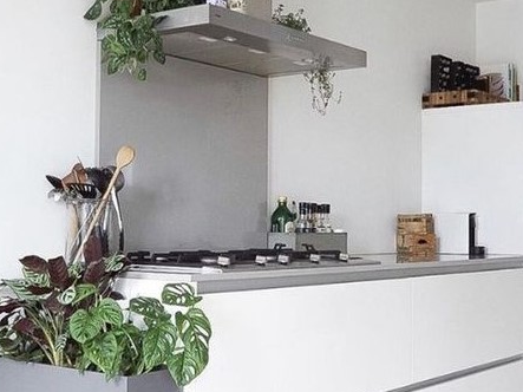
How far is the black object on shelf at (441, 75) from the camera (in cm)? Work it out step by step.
Edges: (441, 55), (438, 92)
Physical span across the view ≈ 19.8 cm
Apparent span = sqrt((441 - 438)^2 + (92 - 55)^2) = 37 px
Focal length ≈ 900 px
Distance = focal length * physical span / apparent span = 900 * 19.8 / 37 = 481.6 cm
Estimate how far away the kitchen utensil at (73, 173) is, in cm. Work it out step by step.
Edges: (62, 178), (87, 178)
Physical span across the view ≈ 7.7 cm
Apparent span = 87 - 62 = 25 px
Distance = focal length * physical span / apparent span = 900 * 7.7 / 25 = 277.2 cm
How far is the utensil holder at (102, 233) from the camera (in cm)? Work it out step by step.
Edges: (94, 199), (94, 257)
Physical span across the view ≈ 17.8 cm
Apparent span = 257 - 199 = 58 px
Distance = focal length * physical span / apparent span = 900 * 17.8 / 58 = 276.2 cm
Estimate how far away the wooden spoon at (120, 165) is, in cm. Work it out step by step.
Edges: (130, 147), (72, 263)
Physical span across the view ≈ 39.2 cm
Apparent span = sqrt((130 - 72)^2 + (263 - 147)^2) = 130 px
Distance = focal length * physical span / apparent span = 900 * 39.2 / 130 = 271.4 cm
